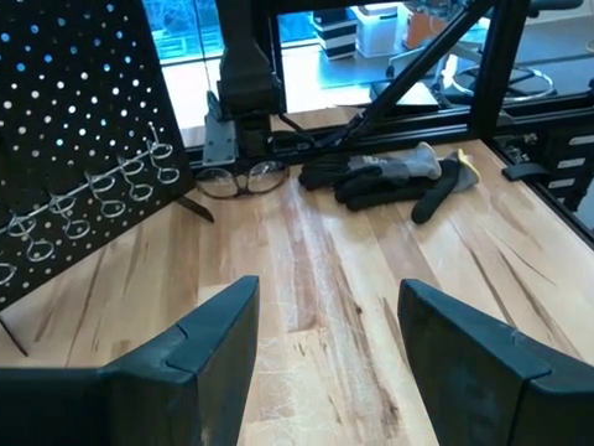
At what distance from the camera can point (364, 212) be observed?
1.771ft

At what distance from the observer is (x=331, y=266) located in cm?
46.9

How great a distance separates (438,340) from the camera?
0.081 m

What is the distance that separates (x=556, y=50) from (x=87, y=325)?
3.332 meters

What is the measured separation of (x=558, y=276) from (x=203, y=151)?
504mm

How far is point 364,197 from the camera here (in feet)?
1.760

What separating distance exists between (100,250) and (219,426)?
0.504 m

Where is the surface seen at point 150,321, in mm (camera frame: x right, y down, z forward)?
(-158, 106, 424)

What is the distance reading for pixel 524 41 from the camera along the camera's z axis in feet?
9.633

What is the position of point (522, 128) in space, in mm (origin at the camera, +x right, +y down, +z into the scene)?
(364, -153, 657)

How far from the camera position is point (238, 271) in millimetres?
472

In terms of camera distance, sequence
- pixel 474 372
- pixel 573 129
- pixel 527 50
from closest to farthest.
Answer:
pixel 474 372 → pixel 573 129 → pixel 527 50

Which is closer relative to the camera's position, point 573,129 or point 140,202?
point 140,202

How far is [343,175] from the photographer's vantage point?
560 mm

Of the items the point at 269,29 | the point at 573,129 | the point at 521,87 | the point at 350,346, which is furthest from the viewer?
the point at 521,87

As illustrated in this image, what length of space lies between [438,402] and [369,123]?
569mm

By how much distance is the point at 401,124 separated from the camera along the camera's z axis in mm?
672

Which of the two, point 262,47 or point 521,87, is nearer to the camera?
point 262,47

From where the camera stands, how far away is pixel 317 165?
0.602 metres

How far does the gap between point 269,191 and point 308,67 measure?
8.766ft

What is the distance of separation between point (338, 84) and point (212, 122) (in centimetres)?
219.7

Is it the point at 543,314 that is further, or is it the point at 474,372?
the point at 543,314

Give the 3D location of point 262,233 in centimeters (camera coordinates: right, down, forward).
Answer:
(-4.5, 1.4, 52.0)
